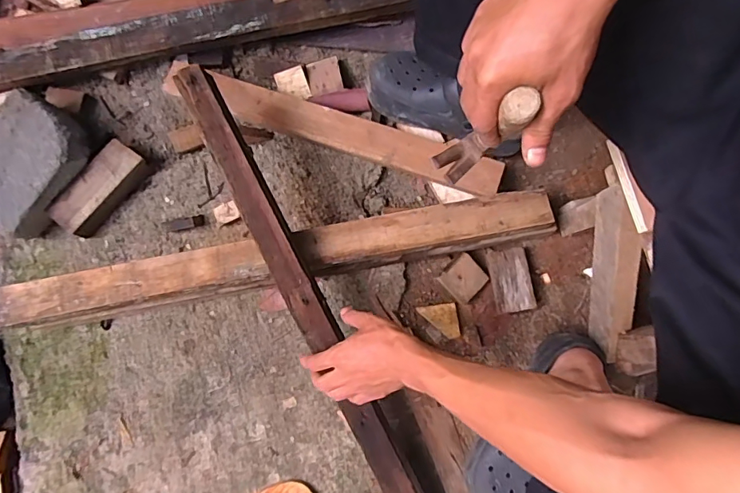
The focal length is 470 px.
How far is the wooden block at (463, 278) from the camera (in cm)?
74.5
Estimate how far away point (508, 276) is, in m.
0.72
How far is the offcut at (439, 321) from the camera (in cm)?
73.9
